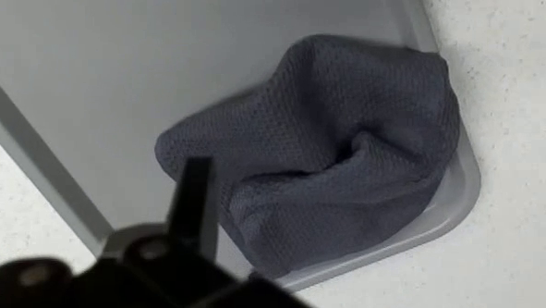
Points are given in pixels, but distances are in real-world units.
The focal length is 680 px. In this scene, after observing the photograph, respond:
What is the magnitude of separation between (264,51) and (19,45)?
16.0 centimetres

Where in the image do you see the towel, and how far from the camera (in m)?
(339, 139), 0.498 m

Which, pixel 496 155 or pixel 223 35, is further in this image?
pixel 496 155

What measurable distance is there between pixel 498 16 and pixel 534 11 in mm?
25

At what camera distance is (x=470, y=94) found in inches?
19.60

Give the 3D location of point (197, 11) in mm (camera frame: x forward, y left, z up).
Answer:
(435, 49, 93)

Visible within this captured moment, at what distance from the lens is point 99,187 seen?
51.3 centimetres

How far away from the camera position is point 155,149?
491mm

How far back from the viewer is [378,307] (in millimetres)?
637

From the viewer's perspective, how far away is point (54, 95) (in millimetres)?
462

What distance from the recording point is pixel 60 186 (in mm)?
494

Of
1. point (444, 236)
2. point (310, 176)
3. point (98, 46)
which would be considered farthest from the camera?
point (444, 236)

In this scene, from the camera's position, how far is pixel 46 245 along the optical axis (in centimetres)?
54.6

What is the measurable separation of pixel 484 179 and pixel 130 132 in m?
0.283

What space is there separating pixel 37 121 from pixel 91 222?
0.307 feet

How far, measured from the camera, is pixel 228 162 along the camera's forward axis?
19.47 inches

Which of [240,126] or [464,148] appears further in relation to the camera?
[464,148]

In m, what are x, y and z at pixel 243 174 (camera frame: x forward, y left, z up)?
(0.503, 0.022, -0.015)
